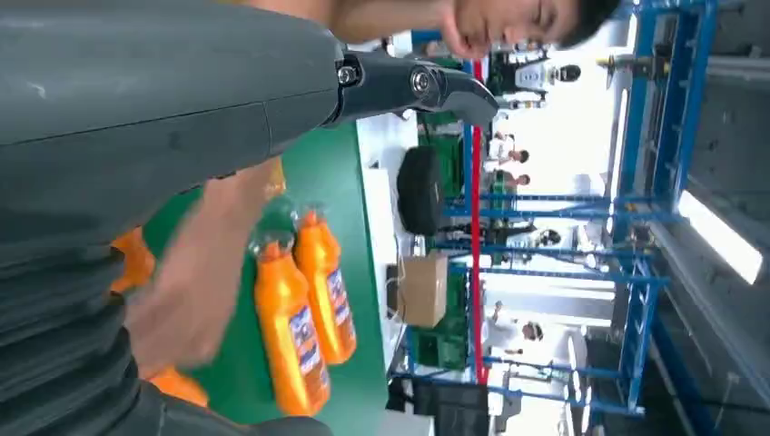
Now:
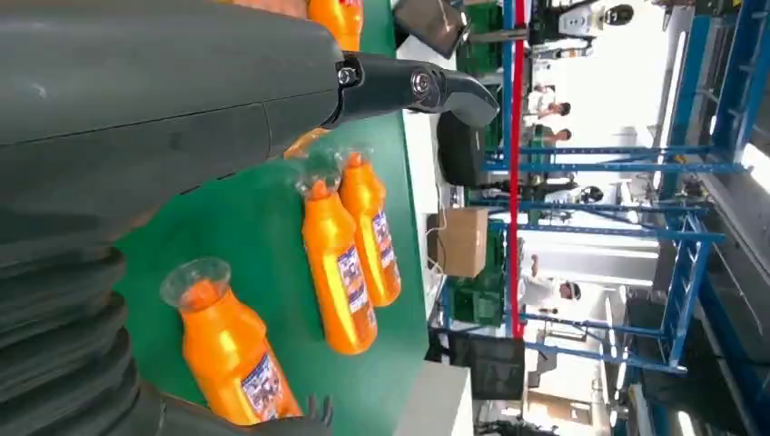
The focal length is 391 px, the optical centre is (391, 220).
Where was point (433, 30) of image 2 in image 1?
hidden
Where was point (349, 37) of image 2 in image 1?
hidden
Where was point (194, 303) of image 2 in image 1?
hidden
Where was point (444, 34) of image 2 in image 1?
hidden
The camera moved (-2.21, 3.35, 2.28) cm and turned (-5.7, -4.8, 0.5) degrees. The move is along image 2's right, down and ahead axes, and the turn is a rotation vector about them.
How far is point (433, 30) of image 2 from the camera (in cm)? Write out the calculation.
Match in image 1: hidden, so can't triangulate
Depth ≈ 93.7 cm
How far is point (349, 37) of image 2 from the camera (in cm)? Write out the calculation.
Match in image 1: hidden, so can't triangulate
Depth ≈ 54.6 cm
